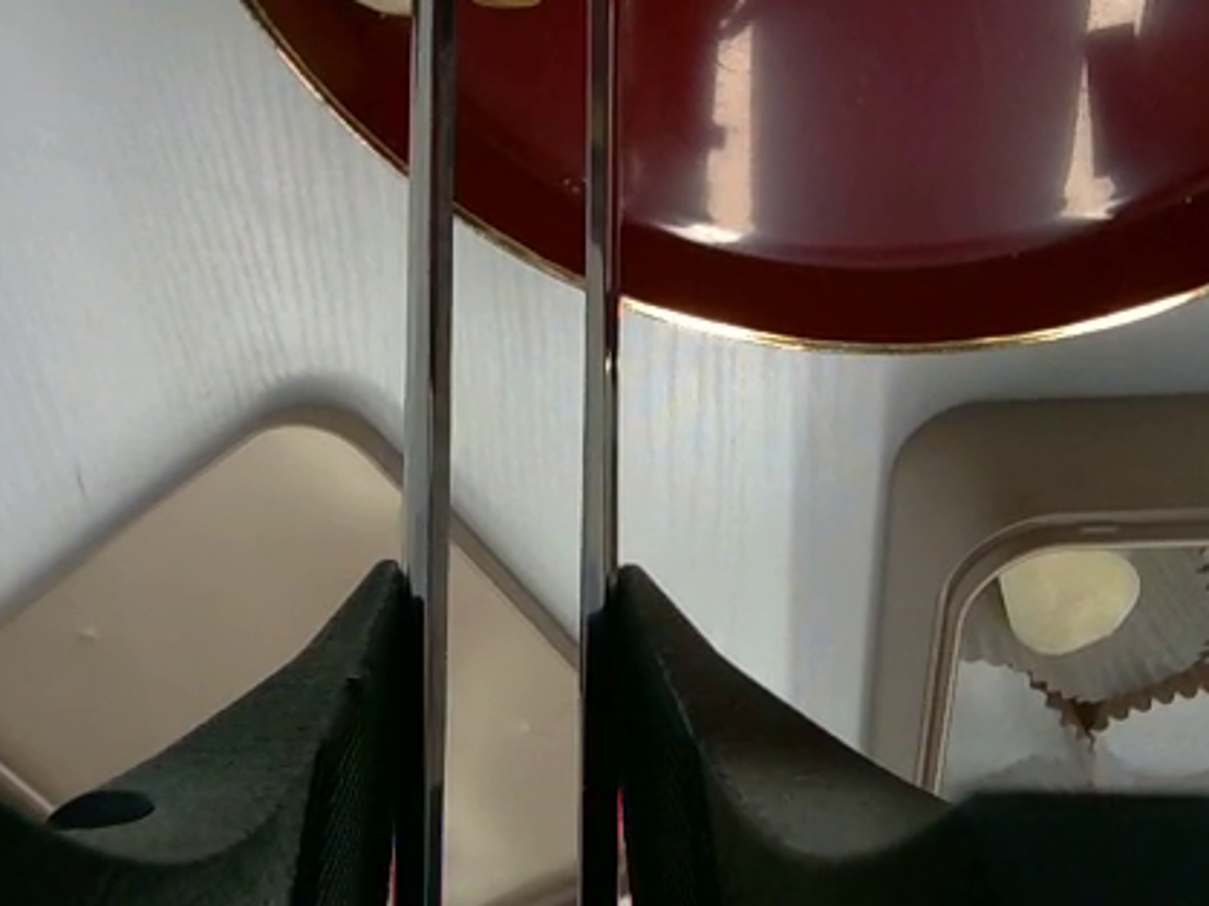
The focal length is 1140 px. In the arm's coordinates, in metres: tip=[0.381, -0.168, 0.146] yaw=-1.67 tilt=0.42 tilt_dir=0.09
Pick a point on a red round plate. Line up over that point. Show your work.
Red round plate: pixel (1014, 47)
Spot straight below the gripper: (558, 280)
Gap right in the picture ≈ 0.092 m
Gap up in the picture ≈ 0.055 m
Picture right, in the arm's axes = (cos(yaw), sin(yaw)) = (cos(-1.67), sin(-1.67)) = (-0.099, -0.995)
Picture up, in the arm's axes = (-sin(yaw), cos(yaw)) = (0.995, -0.099)
Move = gap right × picture right + gap up × picture up = 0.092 × (-0.099, -0.995) + 0.055 × (0.995, -0.099) = (0.046, -0.097) m
New position = tip + move = (0.381, -0.168) + (0.046, -0.097) = (0.427, -0.265) m
Length of the move = √(0.046² + (-0.097)²) = 0.107 m
Lined up before the move (within 0.02 m)? 0.107 ≥ 0.02, so no
